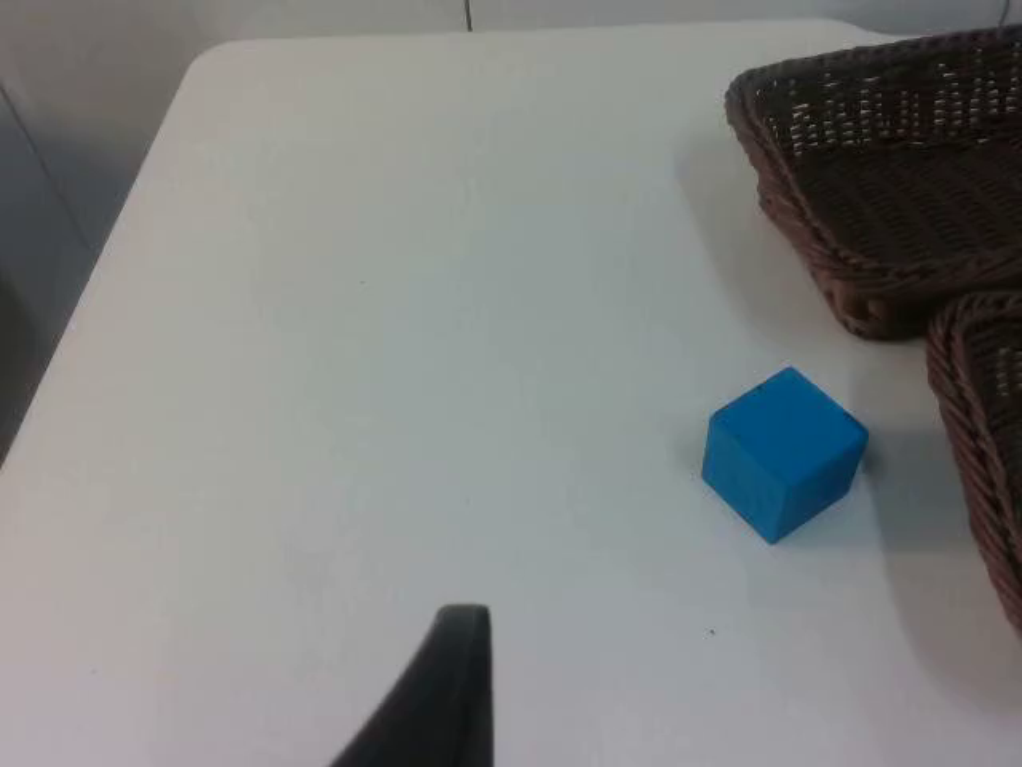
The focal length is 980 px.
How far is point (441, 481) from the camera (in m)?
0.483
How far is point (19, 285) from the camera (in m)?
0.915
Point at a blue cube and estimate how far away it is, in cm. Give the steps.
Pixel: (783, 456)
Edge pixels: (728, 505), (832, 401)
Size in pixels = √((832 − 728)² + (505 − 401)²) = 147 px
True size ≈ 6.7 cm
Distance = focal length × true size / size in pixels = 980 × 6.7 / 147 = 44.7 cm
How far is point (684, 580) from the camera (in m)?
0.439
